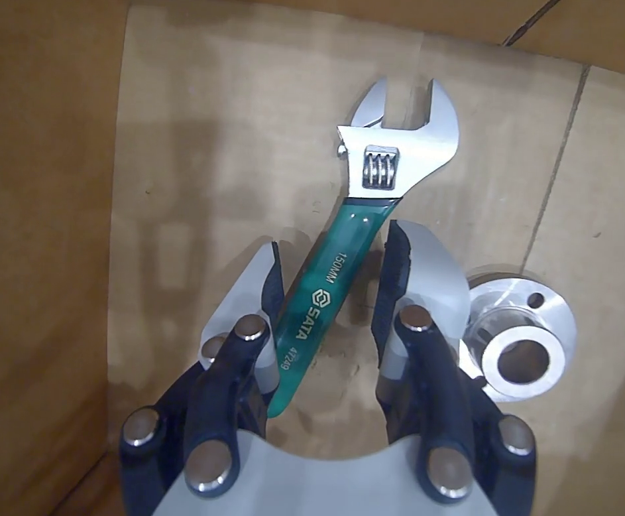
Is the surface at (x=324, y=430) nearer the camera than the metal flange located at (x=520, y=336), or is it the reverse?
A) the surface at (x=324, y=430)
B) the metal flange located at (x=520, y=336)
B) the metal flange located at (x=520, y=336)
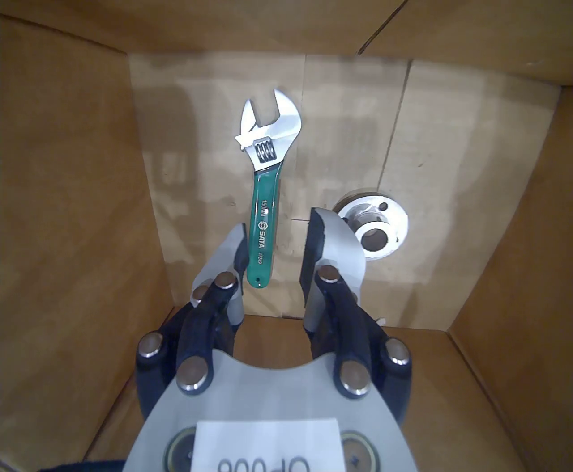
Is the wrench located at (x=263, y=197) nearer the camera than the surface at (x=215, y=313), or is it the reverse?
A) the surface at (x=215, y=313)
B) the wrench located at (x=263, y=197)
A) the surface at (x=215, y=313)
